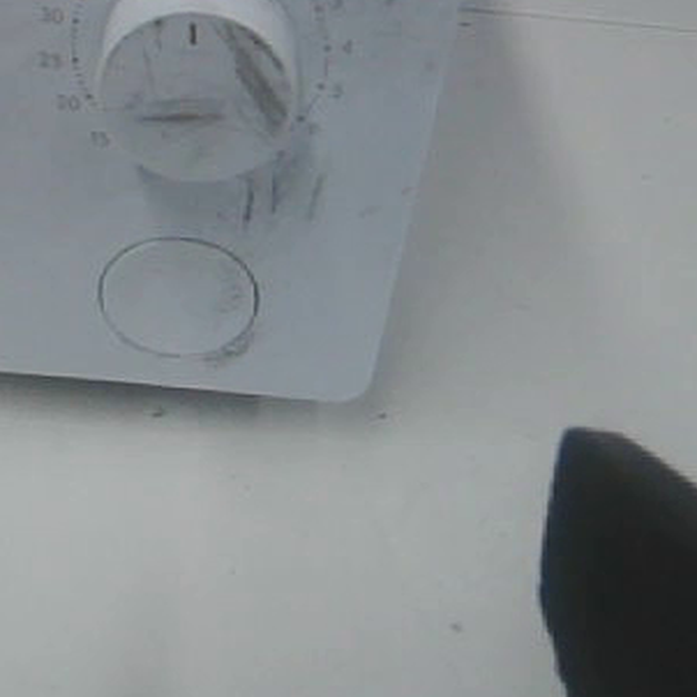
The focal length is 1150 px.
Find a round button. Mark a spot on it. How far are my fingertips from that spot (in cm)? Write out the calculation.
Where the fingertips would meet: at (218, 515), depth: about 12.0 cm
Round button: at (178, 296), depth: about 25.8 cm
Ahead = object depth - fingertip depth = 25.8 - 12.0 = 13.8 cm
Right of the fingertips: about -0.9 cm
Down from the fingertips: about -1.3 cm
Straight-line distance = sqrt(ahead^2 + right^2 + down^2) = sqrt(13.8^2 + (-0.9)^2 + (-1.3)^2) = 13.9 cm
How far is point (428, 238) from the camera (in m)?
0.361
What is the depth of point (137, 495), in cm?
27.1
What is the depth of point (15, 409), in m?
0.289
